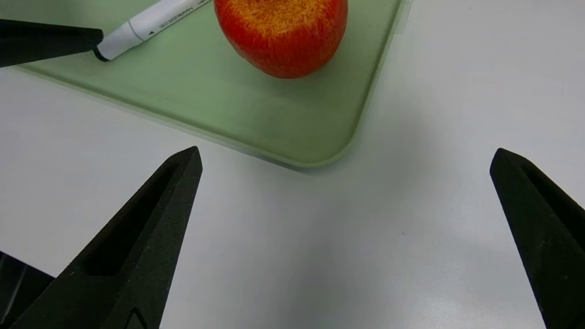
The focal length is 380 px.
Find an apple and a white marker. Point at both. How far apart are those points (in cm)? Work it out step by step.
Apple: at (281, 1), depth ≈ 20.5 cm
White marker: at (174, 7), depth ≈ 27.9 cm
Offset in the image plane ≈ 9.0 cm
Depth offset = 27.9 - 20.5 = 7.4 cm
Distance = sqrt(offset in the image plane^2 + depth offset^2) = sqrt(9.0^2 + 7.4^2) = 11.7 cm
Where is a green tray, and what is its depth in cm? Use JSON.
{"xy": [182, 77], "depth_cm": 28.7}
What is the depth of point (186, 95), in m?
0.285
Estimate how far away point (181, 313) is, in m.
0.270
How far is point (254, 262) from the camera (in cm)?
26.4
